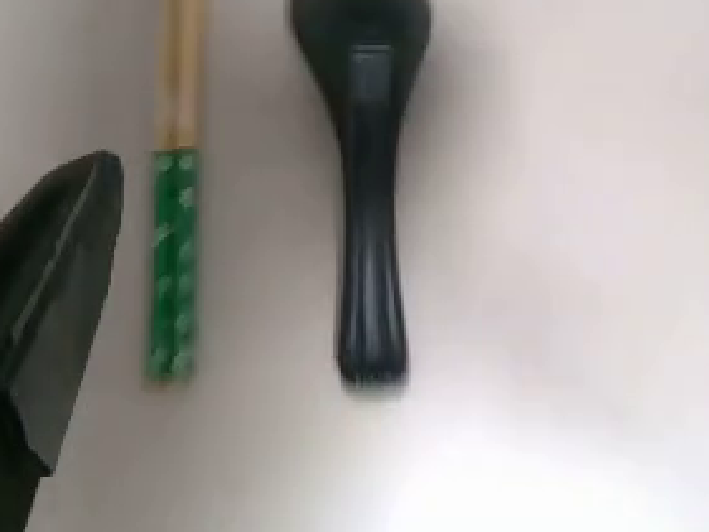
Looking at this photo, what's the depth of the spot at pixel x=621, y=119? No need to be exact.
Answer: I'd say 0.28m.
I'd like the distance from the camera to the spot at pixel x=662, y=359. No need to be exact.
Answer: Maybe 0.27m.
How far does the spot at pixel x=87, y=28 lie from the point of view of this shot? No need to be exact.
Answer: Roughly 0.27m.
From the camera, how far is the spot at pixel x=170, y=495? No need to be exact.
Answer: Close to 0.26m.
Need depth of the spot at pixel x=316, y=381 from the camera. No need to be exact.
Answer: 0.27m or so.
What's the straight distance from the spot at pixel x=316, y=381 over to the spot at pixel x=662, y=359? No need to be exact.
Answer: Looks like 0.11m.
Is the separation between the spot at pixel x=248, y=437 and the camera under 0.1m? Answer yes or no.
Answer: no
